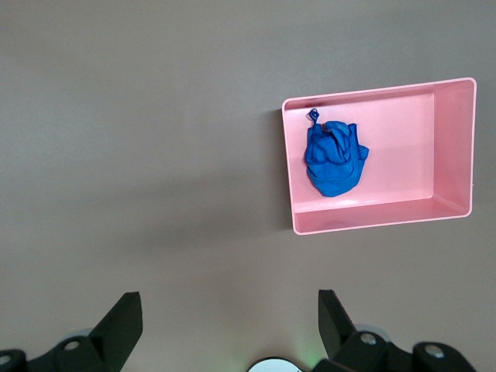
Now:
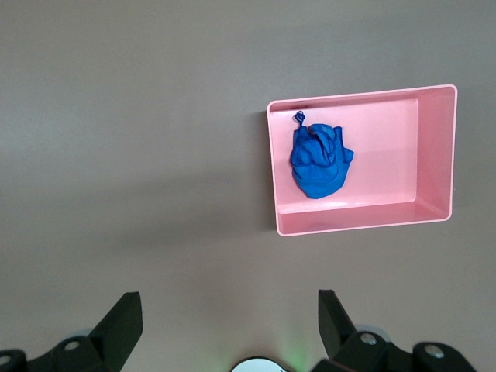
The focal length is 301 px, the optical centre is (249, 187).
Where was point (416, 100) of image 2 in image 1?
[432, 94]
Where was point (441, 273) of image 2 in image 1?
[460, 271]
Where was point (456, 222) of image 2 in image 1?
[476, 218]
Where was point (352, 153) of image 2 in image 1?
[367, 150]
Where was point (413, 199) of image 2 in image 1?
[430, 196]
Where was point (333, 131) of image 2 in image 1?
[348, 128]
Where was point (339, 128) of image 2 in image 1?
[354, 125]
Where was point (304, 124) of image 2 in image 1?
[318, 121]
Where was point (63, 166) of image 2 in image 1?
[79, 168]
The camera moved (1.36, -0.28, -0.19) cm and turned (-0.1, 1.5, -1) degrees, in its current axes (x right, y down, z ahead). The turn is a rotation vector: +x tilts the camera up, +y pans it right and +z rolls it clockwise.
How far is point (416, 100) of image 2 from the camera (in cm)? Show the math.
In image 1: (432, 94)
Lens distortion: small
Corrected for the turn = (432, 94) rotated by (0.1, -1.5, 1) degrees = (423, 98)
Disparity in x = 423 - 416 = 7 px, too small to triangulate
Depth by eye ≈ 59.5 cm
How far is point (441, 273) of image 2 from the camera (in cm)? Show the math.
In image 1: (460, 271)
Lens distortion: small
Corrected for the turn = (460, 271) rotated by (0.1, -1.5, 1) degrees = (447, 272)
Disparity in x = 447 - 441 = 6 px, too small to triangulate
Depth by eye ≈ 67.8 cm
